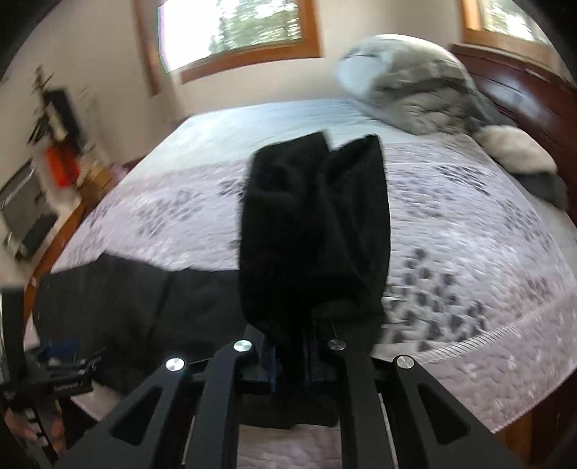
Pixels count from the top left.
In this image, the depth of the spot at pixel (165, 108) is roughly 1.4 m.
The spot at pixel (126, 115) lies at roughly 1.5 m from the camera.
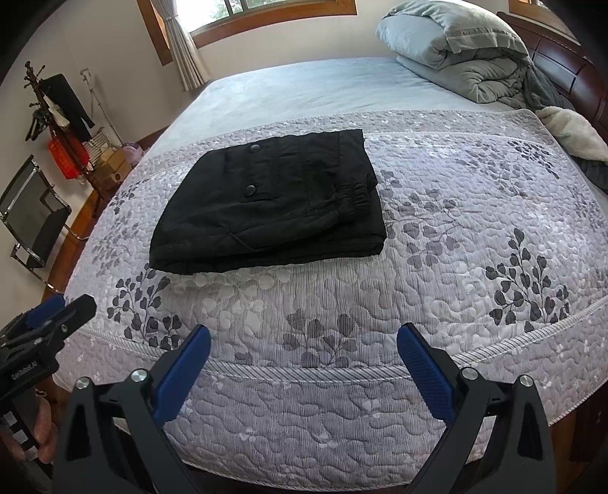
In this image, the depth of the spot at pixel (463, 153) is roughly 0.4 m.
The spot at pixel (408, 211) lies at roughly 0.3 m from the camera.
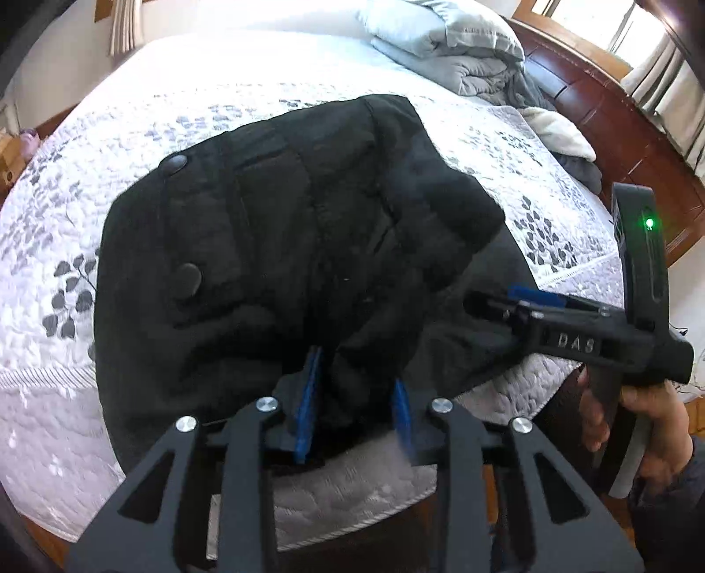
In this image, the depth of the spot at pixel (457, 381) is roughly 0.2 m.
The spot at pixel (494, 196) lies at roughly 0.4 m from the camera.
